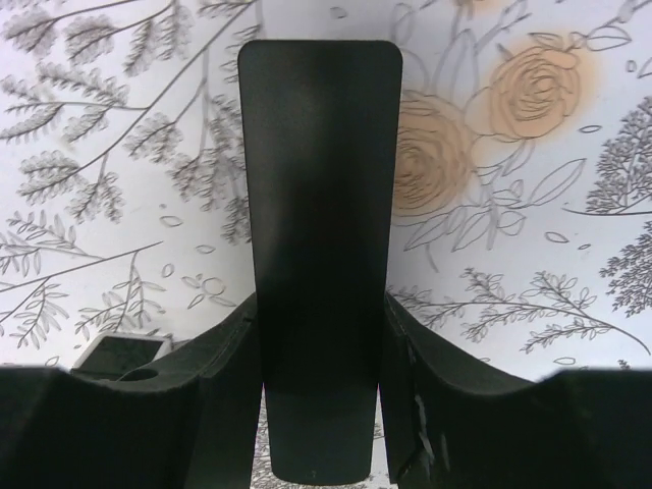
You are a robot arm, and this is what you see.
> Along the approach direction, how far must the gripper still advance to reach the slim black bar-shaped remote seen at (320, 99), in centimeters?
0.9
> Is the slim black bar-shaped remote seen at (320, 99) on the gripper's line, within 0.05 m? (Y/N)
N
